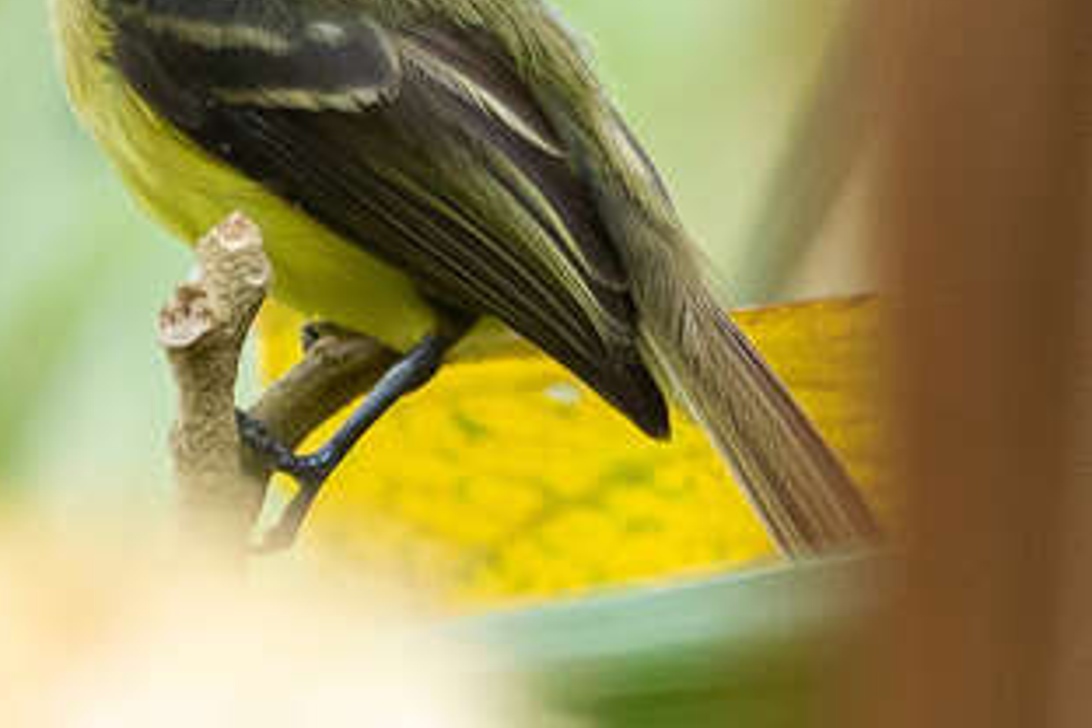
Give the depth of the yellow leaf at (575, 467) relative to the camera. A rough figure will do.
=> Looks like 29 cm.
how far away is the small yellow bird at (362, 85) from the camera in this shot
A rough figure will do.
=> Close to 29 cm.
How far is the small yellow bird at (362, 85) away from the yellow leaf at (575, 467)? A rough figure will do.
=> roughly 4 cm
